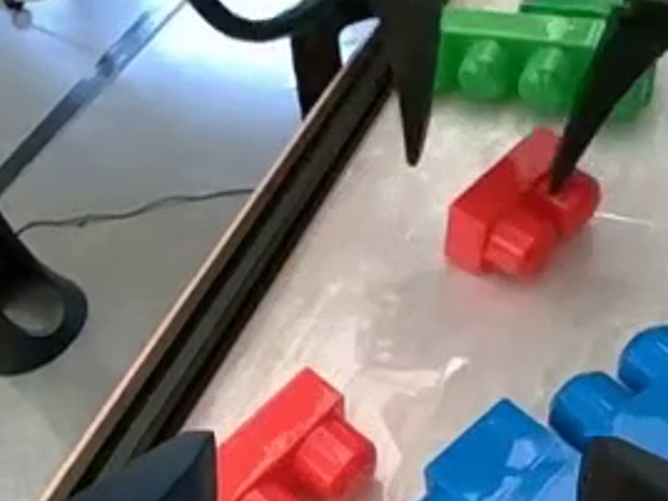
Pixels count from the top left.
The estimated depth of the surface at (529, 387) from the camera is 30.3 cm.
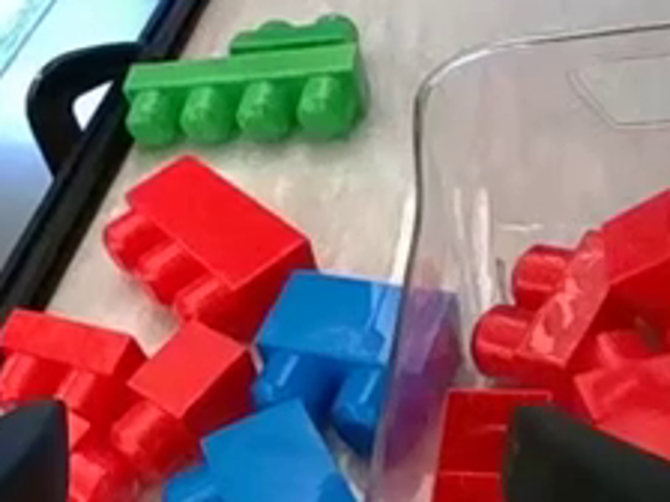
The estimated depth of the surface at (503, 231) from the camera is 41.9 cm.
